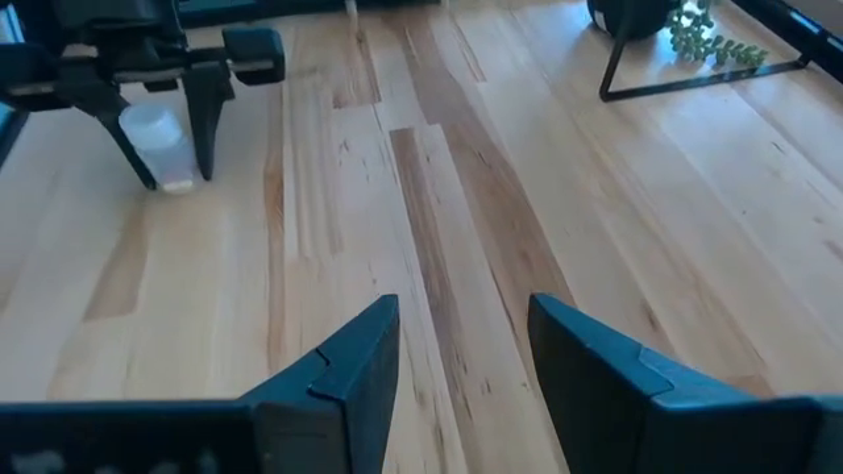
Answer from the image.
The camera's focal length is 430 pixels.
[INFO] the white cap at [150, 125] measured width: 31 mm
